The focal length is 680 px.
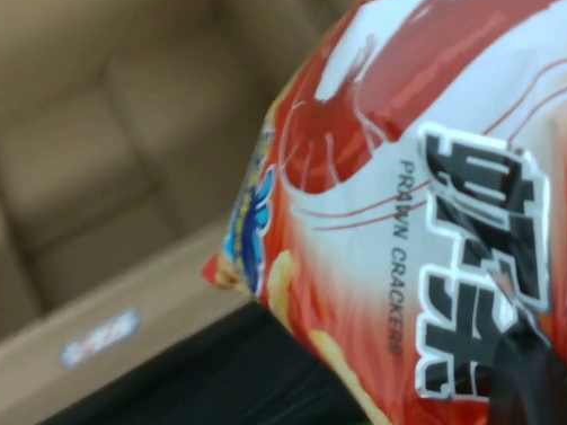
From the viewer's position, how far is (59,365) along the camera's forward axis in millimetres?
339

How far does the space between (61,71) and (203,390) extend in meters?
0.239

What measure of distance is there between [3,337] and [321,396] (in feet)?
0.673

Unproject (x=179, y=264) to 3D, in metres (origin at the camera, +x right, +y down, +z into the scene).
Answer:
(-0.048, 0.024, 0.314)

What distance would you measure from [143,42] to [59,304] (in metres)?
0.194

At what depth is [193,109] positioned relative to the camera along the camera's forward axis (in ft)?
1.624

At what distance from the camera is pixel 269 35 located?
41.9 cm

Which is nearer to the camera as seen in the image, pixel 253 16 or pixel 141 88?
pixel 253 16

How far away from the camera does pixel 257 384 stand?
1.423ft

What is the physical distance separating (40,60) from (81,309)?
0.223m

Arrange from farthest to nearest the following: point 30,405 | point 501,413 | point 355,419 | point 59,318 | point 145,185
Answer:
point 145,185 > point 355,419 > point 30,405 > point 59,318 > point 501,413

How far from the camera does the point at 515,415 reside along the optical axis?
9.6 centimetres

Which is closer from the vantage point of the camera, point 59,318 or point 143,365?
point 59,318

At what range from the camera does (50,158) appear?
48.7cm

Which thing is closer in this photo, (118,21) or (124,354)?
(124,354)

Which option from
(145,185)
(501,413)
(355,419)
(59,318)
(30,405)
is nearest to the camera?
(501,413)

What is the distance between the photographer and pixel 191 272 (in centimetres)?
32.8

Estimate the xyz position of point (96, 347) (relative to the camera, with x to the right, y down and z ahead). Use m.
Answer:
(-0.094, 0.068, 0.344)

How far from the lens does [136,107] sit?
1.631ft

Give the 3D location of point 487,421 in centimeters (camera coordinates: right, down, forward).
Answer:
(3.4, 3.5, 11.5)

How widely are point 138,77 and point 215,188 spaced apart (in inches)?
4.16

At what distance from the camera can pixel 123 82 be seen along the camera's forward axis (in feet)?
1.647

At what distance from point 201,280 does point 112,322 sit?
0.156 feet
